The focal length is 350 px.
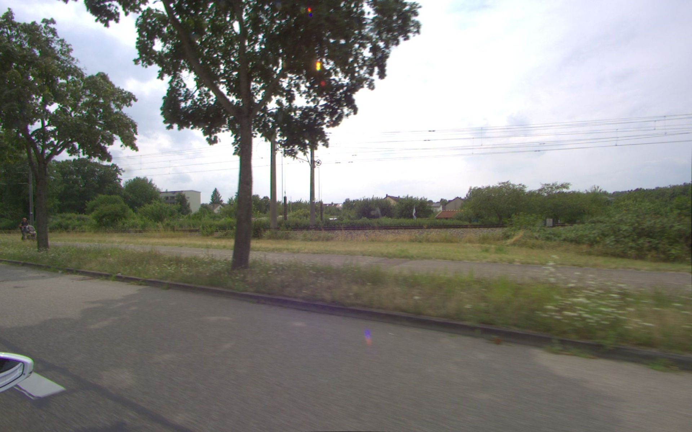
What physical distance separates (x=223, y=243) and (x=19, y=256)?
28.5ft

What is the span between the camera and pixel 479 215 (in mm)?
39785

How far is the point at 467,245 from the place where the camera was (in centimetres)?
1918

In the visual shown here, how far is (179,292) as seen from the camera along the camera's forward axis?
25.8 feet

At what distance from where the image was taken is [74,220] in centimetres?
5099

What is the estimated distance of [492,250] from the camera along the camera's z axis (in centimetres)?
1678

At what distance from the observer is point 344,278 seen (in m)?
7.90

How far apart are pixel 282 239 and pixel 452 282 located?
1750cm

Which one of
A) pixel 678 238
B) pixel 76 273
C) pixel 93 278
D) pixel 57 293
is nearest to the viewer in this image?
pixel 57 293

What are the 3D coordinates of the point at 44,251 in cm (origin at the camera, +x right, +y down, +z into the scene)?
(-1161, 109, 1361)

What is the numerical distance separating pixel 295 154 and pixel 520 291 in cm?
701

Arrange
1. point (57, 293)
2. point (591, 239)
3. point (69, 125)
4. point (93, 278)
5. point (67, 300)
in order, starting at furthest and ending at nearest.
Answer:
point (591, 239)
point (69, 125)
point (93, 278)
point (57, 293)
point (67, 300)

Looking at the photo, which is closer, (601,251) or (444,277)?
(444,277)

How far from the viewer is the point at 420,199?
49197 millimetres

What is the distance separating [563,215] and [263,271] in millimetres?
39048

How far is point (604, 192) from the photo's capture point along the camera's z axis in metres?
41.0

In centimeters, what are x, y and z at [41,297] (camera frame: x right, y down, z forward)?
(-631, 149, 733)

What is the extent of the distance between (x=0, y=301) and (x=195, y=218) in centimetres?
4145

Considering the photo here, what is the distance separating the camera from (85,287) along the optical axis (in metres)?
8.48

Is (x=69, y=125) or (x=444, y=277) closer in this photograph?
(x=444, y=277)

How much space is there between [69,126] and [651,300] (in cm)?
1709

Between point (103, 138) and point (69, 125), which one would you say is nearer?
point (69, 125)

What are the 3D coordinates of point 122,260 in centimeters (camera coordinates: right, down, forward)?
(-738, 122, 1165)
